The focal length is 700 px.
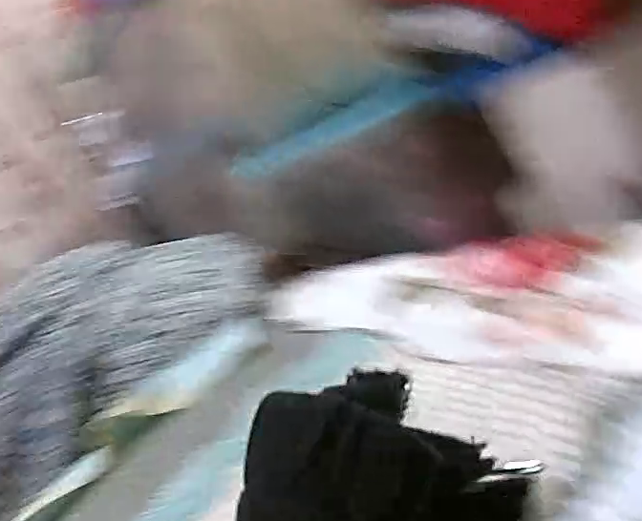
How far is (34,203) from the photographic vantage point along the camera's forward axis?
1.431 m

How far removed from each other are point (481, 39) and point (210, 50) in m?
0.376

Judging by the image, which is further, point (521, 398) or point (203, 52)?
point (203, 52)

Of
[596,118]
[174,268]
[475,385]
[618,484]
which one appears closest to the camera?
[618,484]

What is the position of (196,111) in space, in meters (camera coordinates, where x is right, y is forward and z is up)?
(-0.196, 1.107, 0.241)

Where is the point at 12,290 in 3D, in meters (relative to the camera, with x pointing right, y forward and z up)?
(-0.489, 1.060, -0.036)

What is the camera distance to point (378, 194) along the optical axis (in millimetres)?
772

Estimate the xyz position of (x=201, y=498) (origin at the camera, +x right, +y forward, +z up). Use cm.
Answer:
(-9.4, 52.5, -18.3)

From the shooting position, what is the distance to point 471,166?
69.2cm

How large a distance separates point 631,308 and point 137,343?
608mm

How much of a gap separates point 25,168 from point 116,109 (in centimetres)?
23.9

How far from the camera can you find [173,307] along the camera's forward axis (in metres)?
0.847

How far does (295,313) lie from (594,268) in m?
0.369

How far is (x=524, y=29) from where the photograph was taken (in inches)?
20.35

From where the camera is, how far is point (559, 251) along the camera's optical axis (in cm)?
52.9

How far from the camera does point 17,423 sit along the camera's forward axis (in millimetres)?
807

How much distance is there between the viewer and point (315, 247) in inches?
36.04

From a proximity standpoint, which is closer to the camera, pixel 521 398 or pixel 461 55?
pixel 521 398

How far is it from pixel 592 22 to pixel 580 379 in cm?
27.7

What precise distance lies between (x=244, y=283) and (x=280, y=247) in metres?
0.115

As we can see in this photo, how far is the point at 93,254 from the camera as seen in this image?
1085mm

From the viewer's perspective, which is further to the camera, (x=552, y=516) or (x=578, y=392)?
(x=578, y=392)

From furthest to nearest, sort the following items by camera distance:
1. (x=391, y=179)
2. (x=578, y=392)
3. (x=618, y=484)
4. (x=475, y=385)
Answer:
(x=391, y=179)
(x=475, y=385)
(x=578, y=392)
(x=618, y=484)
